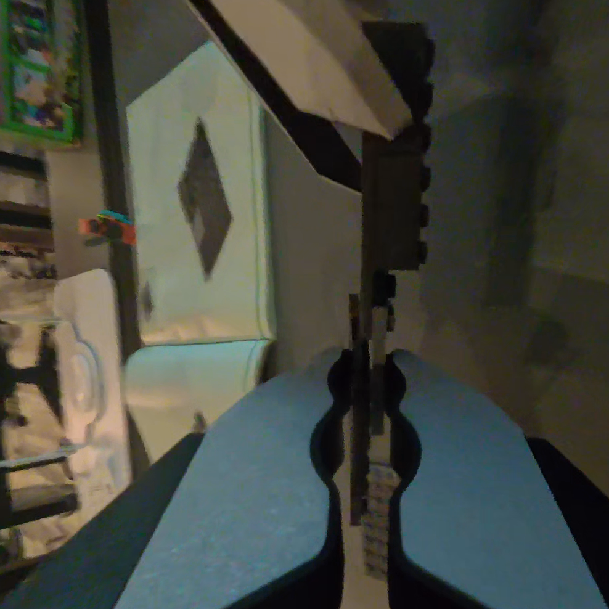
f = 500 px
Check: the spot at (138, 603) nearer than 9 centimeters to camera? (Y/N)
Y.
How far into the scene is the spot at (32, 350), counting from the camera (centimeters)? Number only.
318.5
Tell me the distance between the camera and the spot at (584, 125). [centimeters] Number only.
18.7
